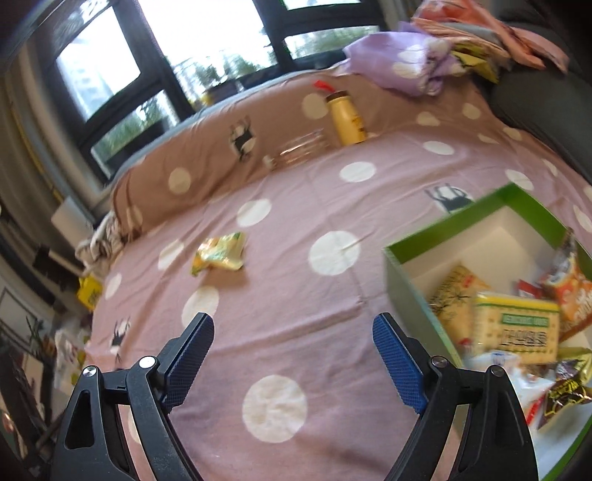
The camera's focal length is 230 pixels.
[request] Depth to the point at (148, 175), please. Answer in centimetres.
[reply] It's roughly 52 centimetres from the lens.
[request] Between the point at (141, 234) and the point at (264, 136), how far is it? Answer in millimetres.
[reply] Close to 454 millimetres.
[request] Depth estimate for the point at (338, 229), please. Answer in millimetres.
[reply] It's about 315 millimetres away.
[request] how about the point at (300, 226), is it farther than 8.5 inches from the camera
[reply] Yep.
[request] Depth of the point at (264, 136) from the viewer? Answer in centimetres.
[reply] Around 51 centimetres.
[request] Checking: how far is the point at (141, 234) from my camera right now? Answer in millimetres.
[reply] Depth: 574 millimetres.
